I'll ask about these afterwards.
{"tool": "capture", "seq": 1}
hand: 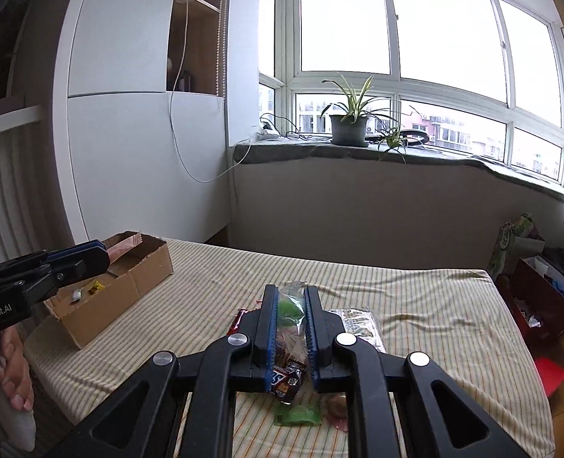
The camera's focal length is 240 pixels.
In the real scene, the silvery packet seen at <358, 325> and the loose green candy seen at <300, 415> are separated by 12.3 cm, point to point.
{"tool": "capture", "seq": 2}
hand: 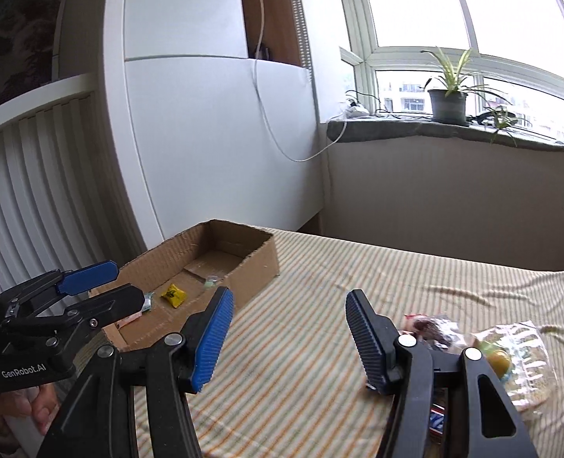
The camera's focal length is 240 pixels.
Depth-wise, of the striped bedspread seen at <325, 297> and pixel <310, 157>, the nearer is the striped bedspread seen at <325, 297>.
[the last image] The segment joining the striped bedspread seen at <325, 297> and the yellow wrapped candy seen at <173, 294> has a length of 21.5 cm.
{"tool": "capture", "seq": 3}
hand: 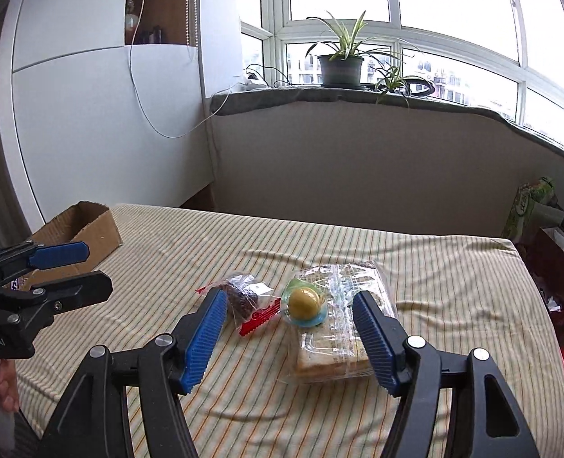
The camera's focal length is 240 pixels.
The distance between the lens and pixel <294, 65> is 120.9 cm.
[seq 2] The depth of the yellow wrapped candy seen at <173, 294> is 31.8 cm.
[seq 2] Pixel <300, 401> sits 17.4 cm from the camera.
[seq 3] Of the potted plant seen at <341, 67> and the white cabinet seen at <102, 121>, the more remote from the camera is the potted plant.
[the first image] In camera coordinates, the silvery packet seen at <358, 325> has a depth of 25.4 cm.
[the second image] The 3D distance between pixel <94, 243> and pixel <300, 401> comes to 46.1 cm.
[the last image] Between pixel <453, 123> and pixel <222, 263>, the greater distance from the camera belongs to pixel <453, 123>.
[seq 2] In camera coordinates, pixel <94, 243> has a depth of 37.9 cm.
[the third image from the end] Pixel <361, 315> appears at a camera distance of 27.0 cm.
